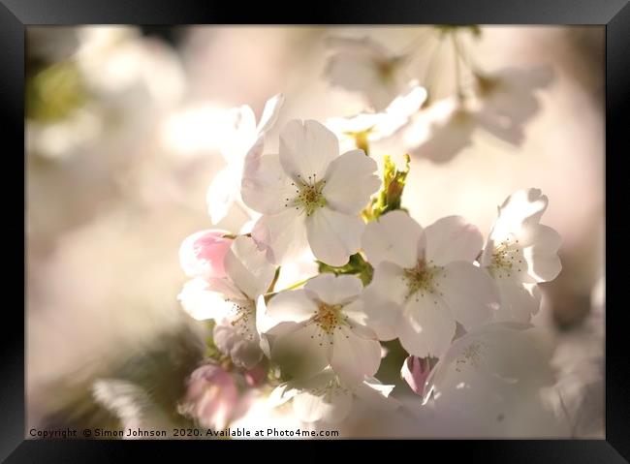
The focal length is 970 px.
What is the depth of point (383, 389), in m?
0.268
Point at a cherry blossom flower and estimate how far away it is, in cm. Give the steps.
Position in the image: (309, 194)
Edges: (303, 122), (317, 258)
Apparent size = √((317 - 303)² + (258 - 122)²) = 137 px
True size ≈ 3.5 cm
Depth = focal length · true size / apparent size = 970 · 3.5 / 137 = 24.8 cm
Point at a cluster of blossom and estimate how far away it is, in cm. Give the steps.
Position in the image: (357, 283)
Edges: (179, 254), (537, 309)
Apparent size = √((537 - 179)² + (309 - 254)²) = 362 px
True size ≈ 9.3 cm
Depth = focal length · true size / apparent size = 970 · 9.3 / 362 = 24.9 cm
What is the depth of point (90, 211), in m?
0.284
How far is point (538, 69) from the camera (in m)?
0.282
